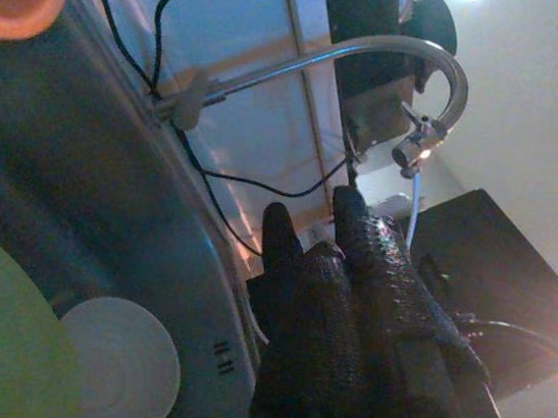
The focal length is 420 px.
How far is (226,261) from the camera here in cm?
61.5

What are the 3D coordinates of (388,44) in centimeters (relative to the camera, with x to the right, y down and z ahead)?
(12.0, -18.1, 45.1)

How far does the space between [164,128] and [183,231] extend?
0.14 metres

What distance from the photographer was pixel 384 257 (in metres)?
0.07

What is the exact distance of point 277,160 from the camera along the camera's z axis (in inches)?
26.87

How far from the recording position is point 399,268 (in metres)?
0.07

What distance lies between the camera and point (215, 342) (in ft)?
1.76

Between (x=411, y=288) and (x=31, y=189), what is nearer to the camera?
(x=411, y=288)

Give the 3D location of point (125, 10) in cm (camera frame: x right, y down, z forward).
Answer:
(-15.7, -20.3, 43.3)

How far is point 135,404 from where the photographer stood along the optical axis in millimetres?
458

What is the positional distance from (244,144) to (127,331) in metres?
0.31

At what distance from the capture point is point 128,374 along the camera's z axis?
474 millimetres

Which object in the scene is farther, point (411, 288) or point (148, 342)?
point (148, 342)

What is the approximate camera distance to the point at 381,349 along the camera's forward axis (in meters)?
0.06

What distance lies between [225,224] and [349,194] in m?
0.64

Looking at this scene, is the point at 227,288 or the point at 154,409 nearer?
the point at 154,409

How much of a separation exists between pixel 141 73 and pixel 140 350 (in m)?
0.32

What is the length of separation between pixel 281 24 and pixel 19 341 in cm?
41.8

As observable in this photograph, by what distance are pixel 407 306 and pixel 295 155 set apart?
622 millimetres

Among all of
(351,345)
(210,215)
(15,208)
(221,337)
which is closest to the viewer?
(351,345)

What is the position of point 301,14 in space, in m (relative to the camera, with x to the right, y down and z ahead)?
(0.026, -0.225, 0.481)

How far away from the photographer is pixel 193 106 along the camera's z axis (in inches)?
17.60

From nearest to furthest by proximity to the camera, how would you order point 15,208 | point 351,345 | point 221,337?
1. point 351,345
2. point 15,208
3. point 221,337
